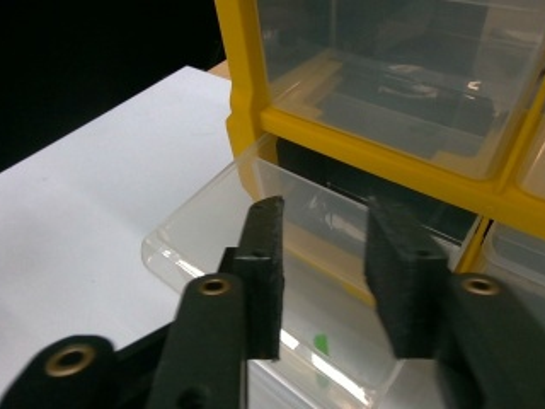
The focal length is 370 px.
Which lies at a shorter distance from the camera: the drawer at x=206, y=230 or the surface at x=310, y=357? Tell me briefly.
The surface at x=310, y=357 sits closer.
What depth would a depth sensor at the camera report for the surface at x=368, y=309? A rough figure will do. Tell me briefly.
I'd estimate 24 cm.
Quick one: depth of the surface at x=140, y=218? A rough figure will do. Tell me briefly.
It's 32 cm away.
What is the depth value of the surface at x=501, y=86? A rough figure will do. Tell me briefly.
Looks like 12 cm.
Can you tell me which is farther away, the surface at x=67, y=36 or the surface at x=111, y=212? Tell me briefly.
I'd go with the surface at x=67, y=36.
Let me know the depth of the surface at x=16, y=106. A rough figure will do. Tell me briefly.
Roughly 97 cm.
